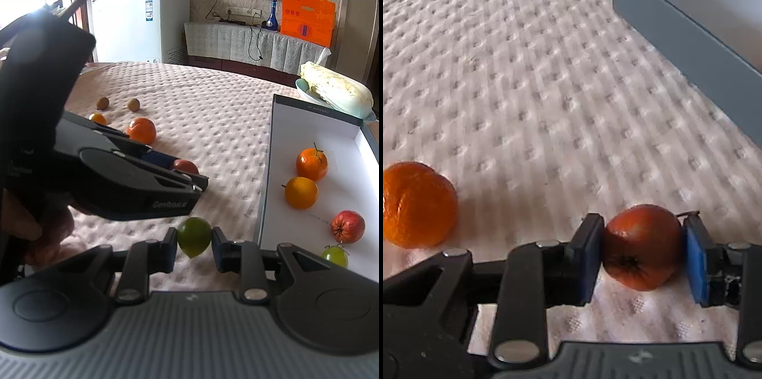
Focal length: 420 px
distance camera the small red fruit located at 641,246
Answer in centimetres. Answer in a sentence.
The camera is separated from the small red fruit located at 641,246 by 13.8 cm.
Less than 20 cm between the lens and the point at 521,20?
no
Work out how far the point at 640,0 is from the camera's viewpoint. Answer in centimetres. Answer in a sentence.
Relative to the camera, the point at 640,0 sits at a depth of 25.3 cm.
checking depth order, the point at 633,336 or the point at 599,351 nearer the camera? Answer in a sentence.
Of the point at 633,336 and the point at 599,351, the shallower in depth is the point at 599,351.
